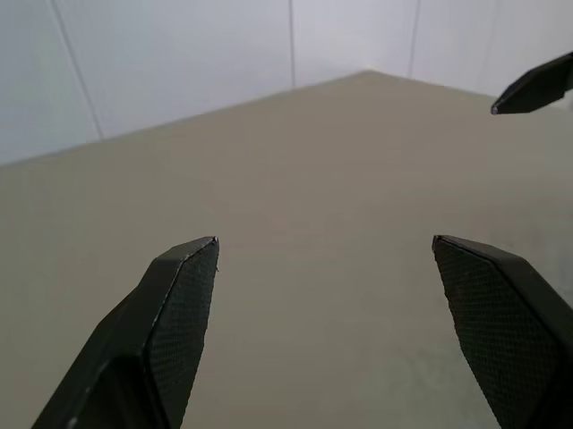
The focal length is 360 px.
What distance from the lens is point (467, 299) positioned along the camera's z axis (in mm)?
85

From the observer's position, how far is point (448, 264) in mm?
95

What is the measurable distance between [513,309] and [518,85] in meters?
0.172

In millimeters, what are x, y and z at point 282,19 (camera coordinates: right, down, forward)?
(-6, -339, 606)

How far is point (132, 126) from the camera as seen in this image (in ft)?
1.719

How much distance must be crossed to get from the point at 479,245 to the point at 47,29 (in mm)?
528

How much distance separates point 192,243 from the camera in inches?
3.74

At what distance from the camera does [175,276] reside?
72mm

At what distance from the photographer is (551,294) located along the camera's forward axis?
0.066 meters

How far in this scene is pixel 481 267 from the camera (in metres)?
0.078

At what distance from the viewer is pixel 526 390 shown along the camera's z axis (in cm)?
6.4

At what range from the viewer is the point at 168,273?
0.072 meters

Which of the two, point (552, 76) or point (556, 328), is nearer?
point (556, 328)

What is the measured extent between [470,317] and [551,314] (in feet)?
0.075

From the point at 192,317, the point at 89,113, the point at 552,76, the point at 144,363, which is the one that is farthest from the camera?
the point at 89,113

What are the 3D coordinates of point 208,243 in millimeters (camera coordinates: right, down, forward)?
(-20, 7, 94)

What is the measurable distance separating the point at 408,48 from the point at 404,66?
38mm

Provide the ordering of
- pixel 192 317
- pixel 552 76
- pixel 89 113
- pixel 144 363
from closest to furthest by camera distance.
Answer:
1. pixel 144 363
2. pixel 192 317
3. pixel 552 76
4. pixel 89 113

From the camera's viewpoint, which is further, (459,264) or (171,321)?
(459,264)

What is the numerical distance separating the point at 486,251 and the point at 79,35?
527mm

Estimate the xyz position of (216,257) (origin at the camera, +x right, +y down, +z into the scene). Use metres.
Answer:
(-0.020, 0.012, 0.102)

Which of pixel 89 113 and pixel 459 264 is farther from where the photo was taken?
pixel 89 113

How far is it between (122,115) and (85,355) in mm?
523
